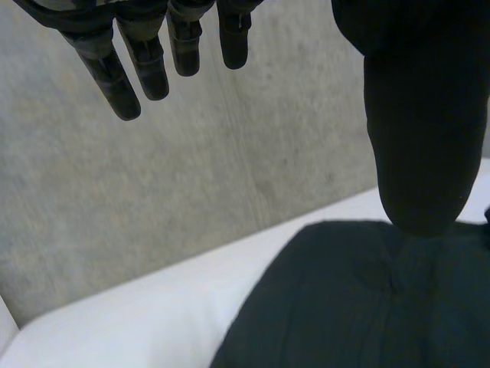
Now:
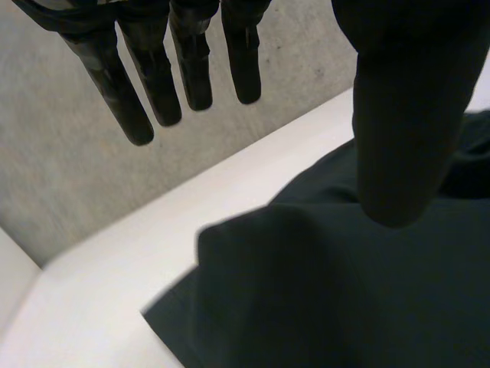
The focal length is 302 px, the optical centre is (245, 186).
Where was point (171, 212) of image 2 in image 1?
[167, 294]
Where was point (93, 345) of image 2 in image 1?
out of view
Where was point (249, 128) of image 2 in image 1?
[256, 218]
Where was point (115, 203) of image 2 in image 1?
[112, 271]
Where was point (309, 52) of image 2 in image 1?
[323, 158]
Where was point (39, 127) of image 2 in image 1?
[60, 189]
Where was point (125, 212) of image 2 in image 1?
[119, 281]
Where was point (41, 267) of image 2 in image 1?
[20, 327]
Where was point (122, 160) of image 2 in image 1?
[130, 231]
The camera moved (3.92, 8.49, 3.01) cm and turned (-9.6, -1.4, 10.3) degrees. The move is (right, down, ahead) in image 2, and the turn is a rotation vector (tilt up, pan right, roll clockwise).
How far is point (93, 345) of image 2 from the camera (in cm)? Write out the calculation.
Match in image 1: out of view, so can't triangulate
Estimated depth: about 38.4 cm
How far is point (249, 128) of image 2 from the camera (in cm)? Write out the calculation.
Match in image 1: (256, 218)
Lens distortion: small
Without the rotation = (256, 218) rotated by (9.6, 1.4, -10.3) degrees = (264, 164)
Parallax in y = 164 - 128 = 36 px
Pixels from centre = 164 - 186 = -22 px
Depth = (focal length * move down - pixels from centre * move ahead) / parallax = (302 * 8.49 - (-22) * 3.01) / 36 = (2563.98 - (-66.22)) / 36 = 2630.2 / 36 = 73.1 cm
